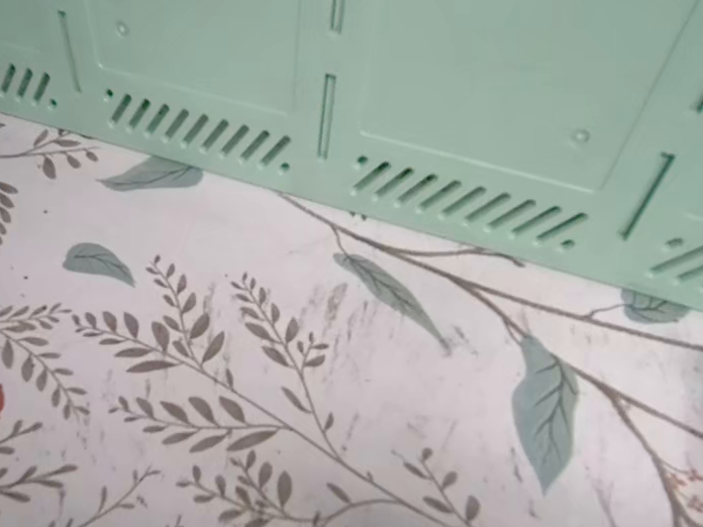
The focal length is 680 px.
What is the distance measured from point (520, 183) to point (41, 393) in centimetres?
13.0

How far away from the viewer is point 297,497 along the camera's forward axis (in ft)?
0.485

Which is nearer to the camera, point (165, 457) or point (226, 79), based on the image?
point (165, 457)

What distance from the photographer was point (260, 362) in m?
0.169

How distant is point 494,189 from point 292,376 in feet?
0.228

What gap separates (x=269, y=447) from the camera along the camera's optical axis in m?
0.155

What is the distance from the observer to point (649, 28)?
15.5cm

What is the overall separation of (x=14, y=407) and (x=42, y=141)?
0.315 ft

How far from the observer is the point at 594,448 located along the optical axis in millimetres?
166

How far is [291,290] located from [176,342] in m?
0.035

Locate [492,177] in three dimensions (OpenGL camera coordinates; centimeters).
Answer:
(3.4, 2.0, -18.6)

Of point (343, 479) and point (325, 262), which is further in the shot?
point (325, 262)

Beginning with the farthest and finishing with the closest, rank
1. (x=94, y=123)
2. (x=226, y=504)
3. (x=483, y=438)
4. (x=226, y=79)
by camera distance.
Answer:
(x=94, y=123), (x=226, y=79), (x=483, y=438), (x=226, y=504)

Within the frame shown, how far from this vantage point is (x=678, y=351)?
7.41 inches

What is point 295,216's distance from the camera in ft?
0.671

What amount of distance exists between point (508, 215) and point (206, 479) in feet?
0.336

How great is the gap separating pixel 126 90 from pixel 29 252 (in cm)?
5.4

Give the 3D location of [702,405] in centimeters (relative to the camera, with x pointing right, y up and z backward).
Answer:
(8.1, -3.3, -17.8)

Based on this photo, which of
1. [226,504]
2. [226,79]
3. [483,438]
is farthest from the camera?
[226,79]

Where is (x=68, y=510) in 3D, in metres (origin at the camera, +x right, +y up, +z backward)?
(-0.063, -0.051, -0.137)

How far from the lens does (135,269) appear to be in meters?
0.184

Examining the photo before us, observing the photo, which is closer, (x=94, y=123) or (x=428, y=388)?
(x=428, y=388)

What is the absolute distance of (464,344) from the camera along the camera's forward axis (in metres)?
0.181
